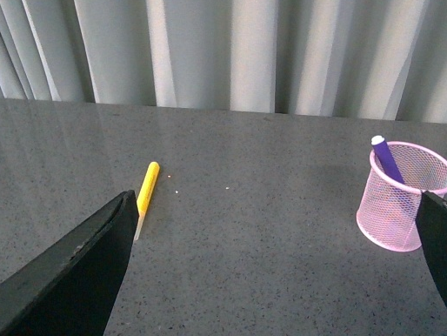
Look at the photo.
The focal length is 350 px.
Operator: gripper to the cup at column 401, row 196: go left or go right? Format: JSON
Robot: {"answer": "right"}
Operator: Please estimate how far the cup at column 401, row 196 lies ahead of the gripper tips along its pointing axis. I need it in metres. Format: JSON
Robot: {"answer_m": 0.198}
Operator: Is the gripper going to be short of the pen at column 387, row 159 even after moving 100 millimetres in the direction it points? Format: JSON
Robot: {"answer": true}
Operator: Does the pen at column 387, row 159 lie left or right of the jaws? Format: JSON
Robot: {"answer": "right"}
